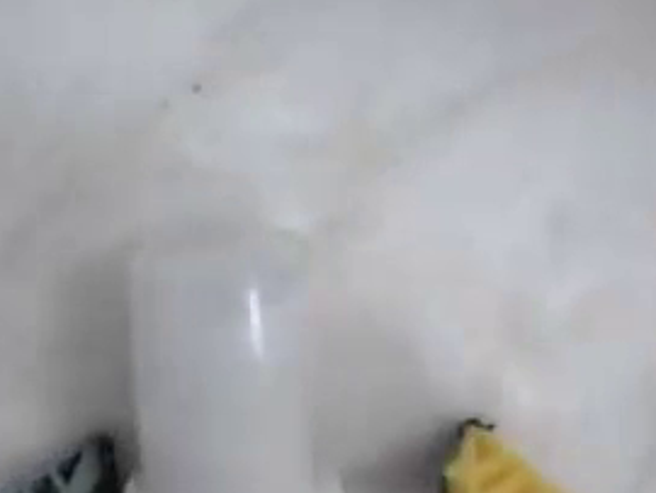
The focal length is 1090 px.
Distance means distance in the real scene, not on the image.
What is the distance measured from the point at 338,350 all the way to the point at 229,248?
0.071 ft

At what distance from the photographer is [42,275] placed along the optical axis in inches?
4.50

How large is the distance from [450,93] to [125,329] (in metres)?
0.043

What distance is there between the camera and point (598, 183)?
12.2 centimetres

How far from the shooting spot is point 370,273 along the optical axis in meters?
0.121

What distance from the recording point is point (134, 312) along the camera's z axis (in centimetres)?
10.9

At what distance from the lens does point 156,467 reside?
4.28 inches

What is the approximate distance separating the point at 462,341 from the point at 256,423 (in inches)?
1.13

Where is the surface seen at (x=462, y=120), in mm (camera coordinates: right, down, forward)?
(14, -13, 118)

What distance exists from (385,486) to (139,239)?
0.042 meters

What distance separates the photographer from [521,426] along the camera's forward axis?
0.130 metres

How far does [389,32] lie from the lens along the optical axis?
0.370ft

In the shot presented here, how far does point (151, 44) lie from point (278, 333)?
3.2 centimetres

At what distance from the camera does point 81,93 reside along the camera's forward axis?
0.109 metres

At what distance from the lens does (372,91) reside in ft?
0.376

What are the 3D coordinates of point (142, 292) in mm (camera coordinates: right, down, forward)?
(-19, 5, 108)

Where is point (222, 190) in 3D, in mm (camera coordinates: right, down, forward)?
(-11, -6, 115)
